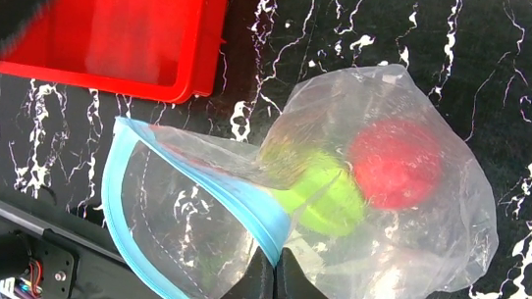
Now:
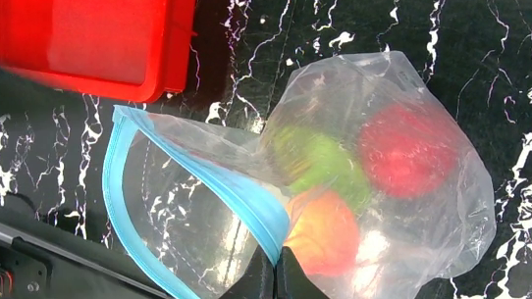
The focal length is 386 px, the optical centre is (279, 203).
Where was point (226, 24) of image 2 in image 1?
[253, 28]
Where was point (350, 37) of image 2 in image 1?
[371, 40]
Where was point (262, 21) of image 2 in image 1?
[287, 25]
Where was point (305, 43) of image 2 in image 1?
[327, 46]
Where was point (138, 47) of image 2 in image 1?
[170, 50]
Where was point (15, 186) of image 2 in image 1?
[48, 180]
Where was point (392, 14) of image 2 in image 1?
[411, 18]
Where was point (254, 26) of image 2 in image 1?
[279, 30]
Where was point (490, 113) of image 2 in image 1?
[506, 112]
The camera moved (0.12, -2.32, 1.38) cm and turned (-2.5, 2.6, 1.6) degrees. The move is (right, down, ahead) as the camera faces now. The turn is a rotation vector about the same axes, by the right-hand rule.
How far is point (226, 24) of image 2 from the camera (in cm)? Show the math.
Match in image 1: (253, 28)
Lens distortion: small
With the camera's turn undone = (253, 28) rotated by (2.5, -2.6, -1.6) degrees = (229, 8)
Disparity in y = 8 − 24 = -16 px
Pixels from centre = 8 − 203 = -195 px
Depth = (focal length × move down − pixels from centre × move ahead) ÷ disparity = (386 × (-2.32) − (-195) × 1.38) ÷ (-16) = (-895.52 − (-269.1)) ÷ (-16) = -626.42 ÷ (-16) = 39.2 cm
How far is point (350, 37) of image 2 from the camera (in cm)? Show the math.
Match in image 1: (371, 40)
Lens distortion: small
With the camera's turn undone = (371, 40) rotated by (2.5, -2.6, -1.6) degrees = (349, 19)
Disparity in y = 19 − 37 = -18 px
Pixels from centre = 19 − 203 = -184 px
Depth = (focal length × move down − pixels from centre × move ahead) ÷ disparity = (386 × (-2.32) − (-184) × 1.38) ÷ (-18) = (-895.52 − (-253.92)) ÷ (-18) = -641.6 ÷ (-18) = 35.6 cm
